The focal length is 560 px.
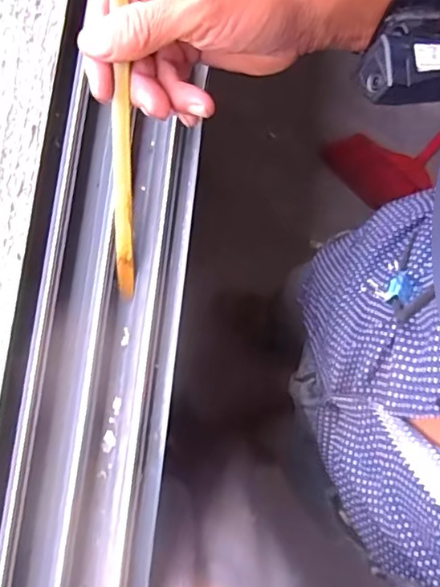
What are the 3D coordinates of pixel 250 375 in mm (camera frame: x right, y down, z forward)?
(81, 236, 1690)

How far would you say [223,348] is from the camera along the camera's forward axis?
1.669 m

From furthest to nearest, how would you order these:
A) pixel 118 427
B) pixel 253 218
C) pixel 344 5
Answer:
pixel 253 218
pixel 118 427
pixel 344 5

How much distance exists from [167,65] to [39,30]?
0.449 ft

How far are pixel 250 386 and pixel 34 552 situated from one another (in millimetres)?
1367

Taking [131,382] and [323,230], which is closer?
[131,382]

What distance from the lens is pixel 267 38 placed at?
27.9 centimetres

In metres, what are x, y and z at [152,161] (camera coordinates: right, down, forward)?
(-0.047, -0.090, 0.366)

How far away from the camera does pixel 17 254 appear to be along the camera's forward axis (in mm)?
360

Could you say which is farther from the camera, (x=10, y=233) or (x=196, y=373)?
(x=196, y=373)

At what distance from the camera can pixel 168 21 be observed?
0.854ft

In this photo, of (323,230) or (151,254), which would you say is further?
(323,230)

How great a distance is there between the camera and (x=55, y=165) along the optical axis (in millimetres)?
364

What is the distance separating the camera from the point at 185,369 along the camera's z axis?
5.367ft

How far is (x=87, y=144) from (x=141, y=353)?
0.466 feet

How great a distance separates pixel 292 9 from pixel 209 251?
1.343m

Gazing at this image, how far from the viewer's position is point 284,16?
27.6cm

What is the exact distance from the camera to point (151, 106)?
0.294 meters

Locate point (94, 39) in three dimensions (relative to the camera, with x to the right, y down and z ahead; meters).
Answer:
(-0.066, -0.133, 0.276)

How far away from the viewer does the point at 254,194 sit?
157.4 centimetres

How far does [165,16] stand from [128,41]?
0.023 m

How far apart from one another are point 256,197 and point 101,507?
51.75 inches

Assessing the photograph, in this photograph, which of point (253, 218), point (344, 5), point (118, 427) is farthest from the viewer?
point (253, 218)
